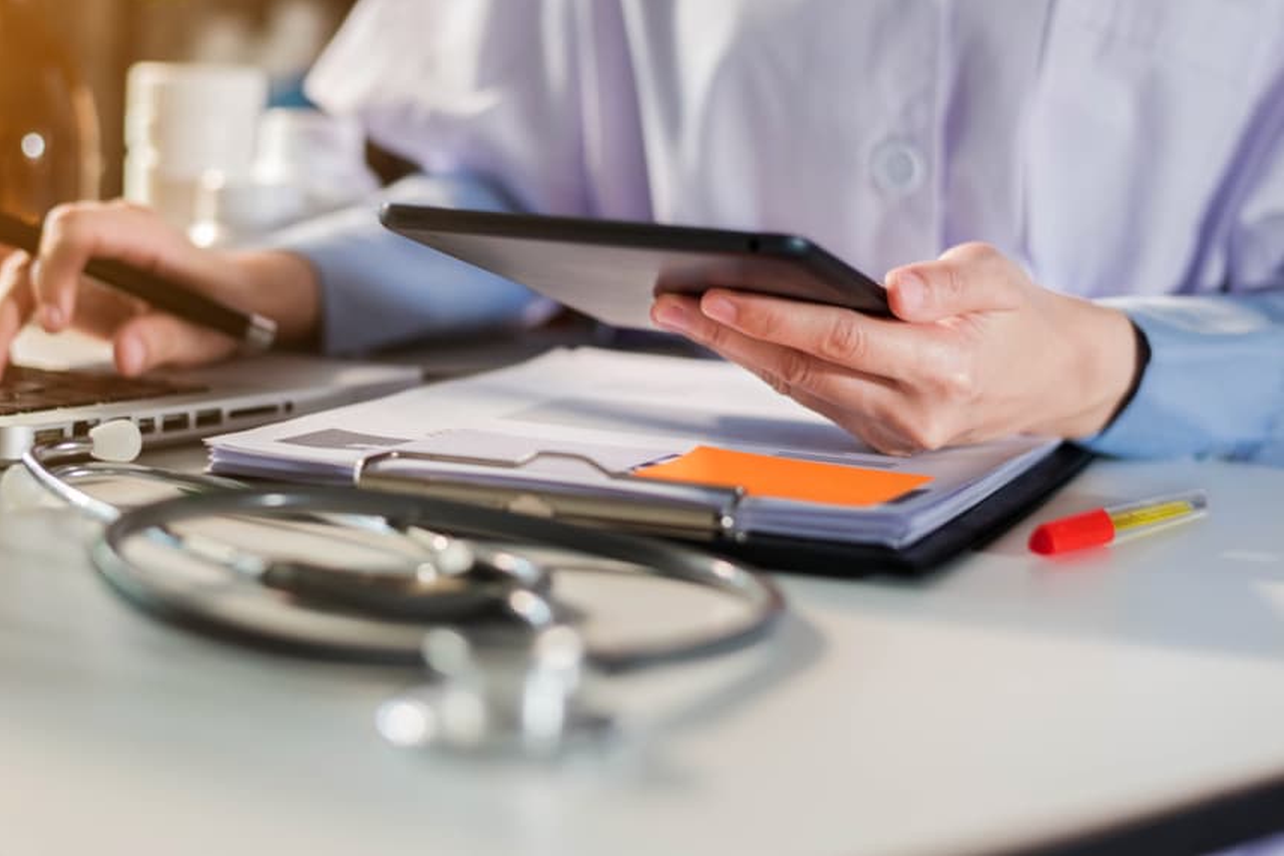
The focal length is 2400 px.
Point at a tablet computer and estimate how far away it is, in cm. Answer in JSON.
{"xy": [633, 262], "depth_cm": 78.9}
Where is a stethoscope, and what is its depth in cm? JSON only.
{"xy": [394, 607], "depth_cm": 63.9}
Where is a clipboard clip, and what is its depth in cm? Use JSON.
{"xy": [567, 506], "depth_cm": 75.2}
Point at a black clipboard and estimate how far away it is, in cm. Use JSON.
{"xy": [752, 545], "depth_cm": 73.5}
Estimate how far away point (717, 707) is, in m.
0.615
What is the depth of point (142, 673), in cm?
62.4
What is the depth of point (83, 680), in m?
0.618
